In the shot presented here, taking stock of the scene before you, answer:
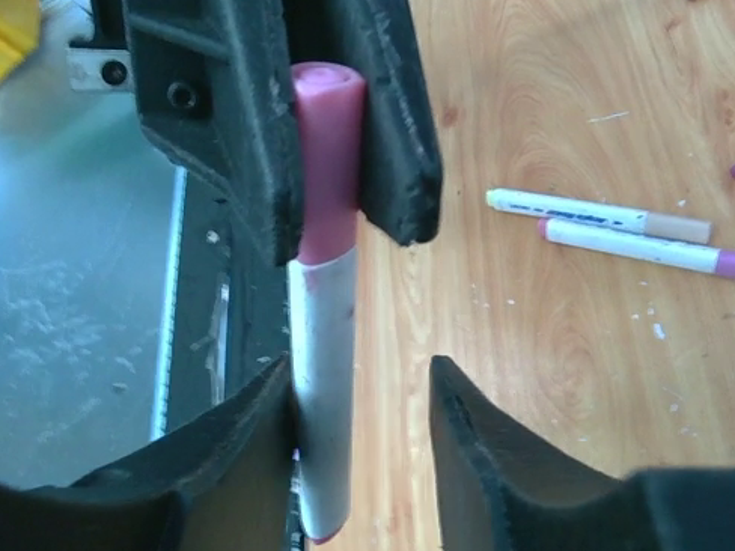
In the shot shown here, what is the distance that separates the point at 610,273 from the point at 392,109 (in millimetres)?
257

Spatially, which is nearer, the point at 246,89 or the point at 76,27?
the point at 246,89

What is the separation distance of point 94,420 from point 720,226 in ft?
1.494

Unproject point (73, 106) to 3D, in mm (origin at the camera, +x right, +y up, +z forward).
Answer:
(-329, 189, 671)

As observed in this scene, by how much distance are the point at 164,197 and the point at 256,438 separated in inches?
18.35

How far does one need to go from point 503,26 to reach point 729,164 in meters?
0.183

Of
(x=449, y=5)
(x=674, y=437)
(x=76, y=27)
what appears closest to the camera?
(x=674, y=437)

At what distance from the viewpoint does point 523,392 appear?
0.308 meters

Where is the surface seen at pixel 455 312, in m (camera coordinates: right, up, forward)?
(0.052, -0.022, 0.344)

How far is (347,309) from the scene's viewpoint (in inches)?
4.15

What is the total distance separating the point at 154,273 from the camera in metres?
0.493

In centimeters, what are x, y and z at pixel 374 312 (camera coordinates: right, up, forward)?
(0.5, -2.4, 37.4)

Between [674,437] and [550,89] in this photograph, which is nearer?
[674,437]

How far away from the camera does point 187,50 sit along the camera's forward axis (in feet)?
0.421

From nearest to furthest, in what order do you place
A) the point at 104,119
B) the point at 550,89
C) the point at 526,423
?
1. the point at 526,423
2. the point at 550,89
3. the point at 104,119

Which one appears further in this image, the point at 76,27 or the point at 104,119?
the point at 76,27

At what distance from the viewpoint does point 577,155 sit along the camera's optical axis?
1.117ft

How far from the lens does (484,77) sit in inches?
15.61

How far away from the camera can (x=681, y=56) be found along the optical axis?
329 millimetres

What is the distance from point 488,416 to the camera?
0.100 metres

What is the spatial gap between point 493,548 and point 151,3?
0.401 feet

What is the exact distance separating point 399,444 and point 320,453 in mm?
218

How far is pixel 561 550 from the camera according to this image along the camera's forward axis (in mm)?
46
